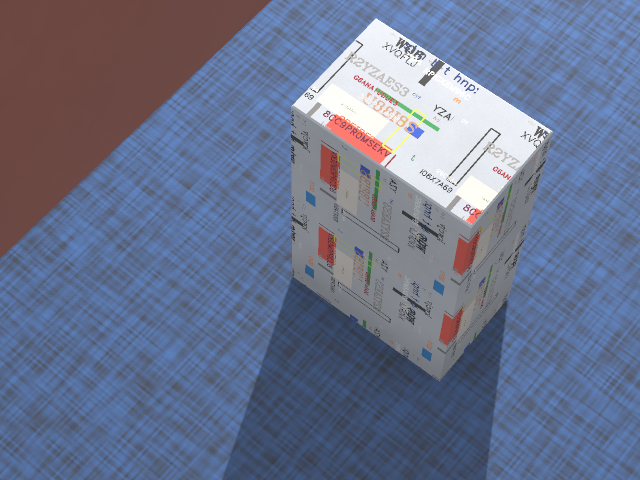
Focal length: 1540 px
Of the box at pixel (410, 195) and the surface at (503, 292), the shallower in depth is the box at pixel (410, 195).
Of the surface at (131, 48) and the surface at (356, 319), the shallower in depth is the surface at (356, 319).
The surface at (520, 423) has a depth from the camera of 0.77 metres.
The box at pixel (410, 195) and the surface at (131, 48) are 0.47 metres apart.
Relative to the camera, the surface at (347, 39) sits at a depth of 0.88 metres.
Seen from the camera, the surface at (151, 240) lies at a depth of 0.82 metres.
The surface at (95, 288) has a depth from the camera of 0.81 metres.
